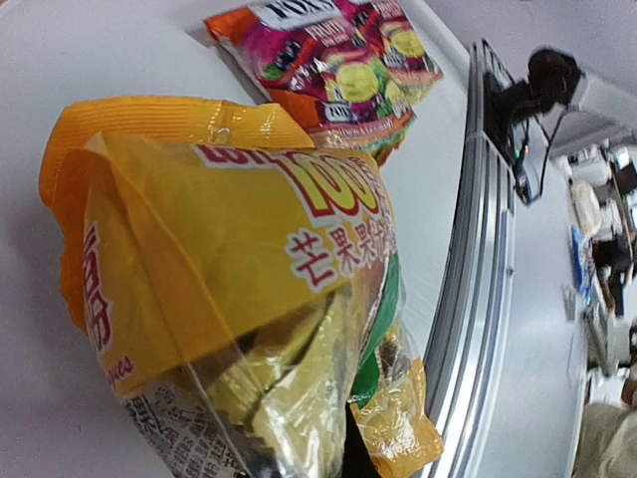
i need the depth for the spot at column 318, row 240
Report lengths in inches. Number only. 3
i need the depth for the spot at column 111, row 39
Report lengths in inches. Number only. 6
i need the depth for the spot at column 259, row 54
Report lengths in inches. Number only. 8
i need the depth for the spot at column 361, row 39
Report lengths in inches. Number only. 10
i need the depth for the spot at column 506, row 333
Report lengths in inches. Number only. 12
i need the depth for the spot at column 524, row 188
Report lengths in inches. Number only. 17
